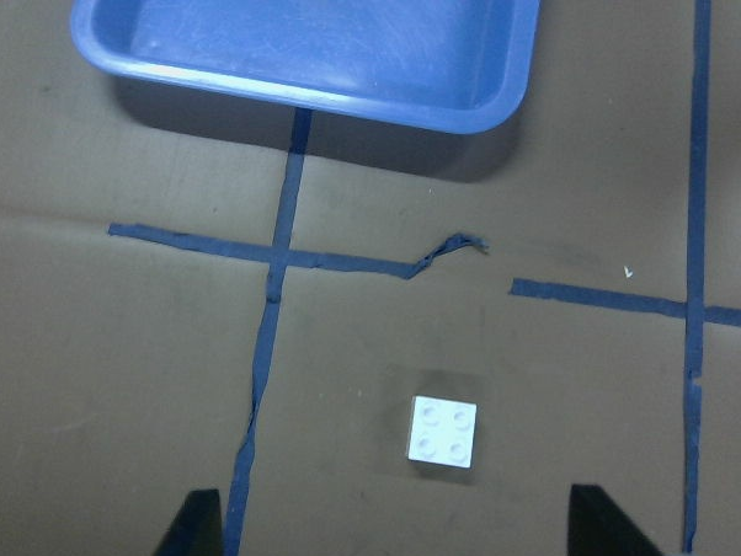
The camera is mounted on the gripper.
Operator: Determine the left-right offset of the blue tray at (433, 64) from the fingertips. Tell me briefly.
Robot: 3.9 cm right or so.
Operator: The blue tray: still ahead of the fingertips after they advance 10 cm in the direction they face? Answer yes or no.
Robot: yes
